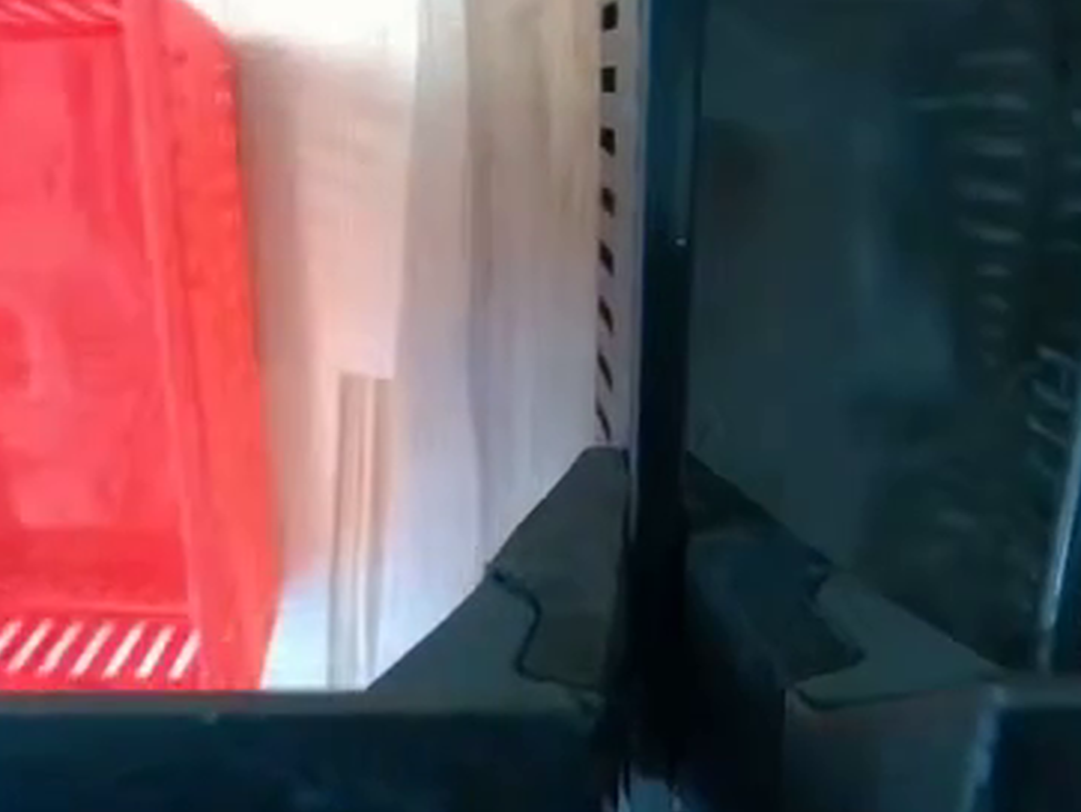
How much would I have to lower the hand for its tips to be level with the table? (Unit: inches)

3.5

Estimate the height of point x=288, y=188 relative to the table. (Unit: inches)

0.0

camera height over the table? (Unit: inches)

7.6

